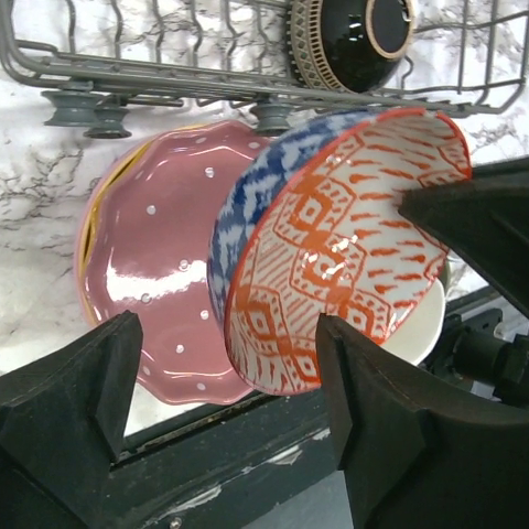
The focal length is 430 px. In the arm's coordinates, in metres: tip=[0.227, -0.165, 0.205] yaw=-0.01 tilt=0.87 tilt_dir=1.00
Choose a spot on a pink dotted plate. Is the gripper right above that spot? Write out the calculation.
Pink dotted plate: pixel (147, 261)
Spot straight below the gripper: (113, 267)
Error right in the picture: about 0.023 m
Error up in the picture: about 0.002 m
Picture right, in the arm's axes = (cos(yaw), sin(yaw)) = (cos(-0.01), sin(-0.01)) = (1.000, -0.010)
Picture up, in the arm's axes = (-sin(yaw), cos(yaw)) = (0.010, 1.000)
Move = error right * picture right + error up * picture up = 0.023 * (1.000, -0.010) + 0.002 * (0.010, 1.000) = (0.023, 0.002) m
Goal = tip + move = (0.227, -0.165) + (0.023, 0.002) = (0.250, -0.163) m
Distance to move = sqrt(0.023^2 + 0.002^2) = 0.023 m
Lined up (within 0.02 m)? 0.023 >= 0.02, so no
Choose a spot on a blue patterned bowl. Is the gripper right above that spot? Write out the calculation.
Blue patterned bowl: pixel (289, 153)
Spot straight below the gripper: (113, 267)
Error right in the picture: about 0.006 m
Error up in the picture: about 0.056 m
Picture right, in the arm's axes = (cos(yaw), sin(yaw)) = (cos(-0.01), sin(-0.01)) = (1.000, -0.010)
Picture up, in the arm's axes = (-sin(yaw), cos(yaw)) = (0.010, 1.000)
Move = error right * picture right + error up * picture up = 0.006 * (1.000, -0.010) + 0.056 * (0.010, 1.000) = (0.007, 0.056) m
Goal = tip + move = (0.227, -0.165) + (0.007, 0.056) = (0.234, -0.109) m
Distance to move = sqrt(0.007^2 + 0.056^2) = 0.056 m
Lined up (within 0.02 m)? 0.056 >= 0.02, so no
